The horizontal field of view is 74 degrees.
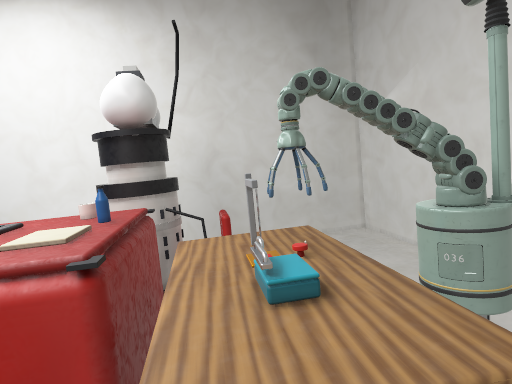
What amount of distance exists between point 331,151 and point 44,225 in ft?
13.864

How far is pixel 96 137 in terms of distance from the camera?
2.855 metres

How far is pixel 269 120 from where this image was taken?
518.1 cm

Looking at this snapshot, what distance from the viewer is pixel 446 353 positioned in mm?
673

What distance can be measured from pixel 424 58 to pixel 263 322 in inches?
152.68

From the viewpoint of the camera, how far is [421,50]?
12.451 ft

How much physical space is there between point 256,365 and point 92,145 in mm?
4809

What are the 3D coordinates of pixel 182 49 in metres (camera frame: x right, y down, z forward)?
(-1.060, -2.056, 4.898)

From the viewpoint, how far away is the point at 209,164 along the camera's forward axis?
16.661 feet

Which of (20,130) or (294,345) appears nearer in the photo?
(294,345)

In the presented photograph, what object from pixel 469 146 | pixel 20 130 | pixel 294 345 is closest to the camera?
pixel 294 345

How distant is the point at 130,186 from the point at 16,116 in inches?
118.82

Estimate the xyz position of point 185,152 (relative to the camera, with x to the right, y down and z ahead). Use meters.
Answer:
(-1.040, -0.583, 5.008)

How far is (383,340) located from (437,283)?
0.518 m

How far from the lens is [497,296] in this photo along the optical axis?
41.65 inches

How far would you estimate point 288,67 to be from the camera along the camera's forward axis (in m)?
5.171

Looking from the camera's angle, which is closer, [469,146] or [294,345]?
[294,345]

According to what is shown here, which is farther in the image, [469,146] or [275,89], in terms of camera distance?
[275,89]

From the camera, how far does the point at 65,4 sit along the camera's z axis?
4607 mm

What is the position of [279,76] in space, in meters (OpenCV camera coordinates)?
(0.357, -1.755, 5.158)

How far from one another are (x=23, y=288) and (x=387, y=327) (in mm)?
1126

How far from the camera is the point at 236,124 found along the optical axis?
5.102 m

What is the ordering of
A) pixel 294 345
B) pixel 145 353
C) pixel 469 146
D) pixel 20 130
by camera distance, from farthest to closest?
pixel 20 130 > pixel 469 146 > pixel 145 353 > pixel 294 345
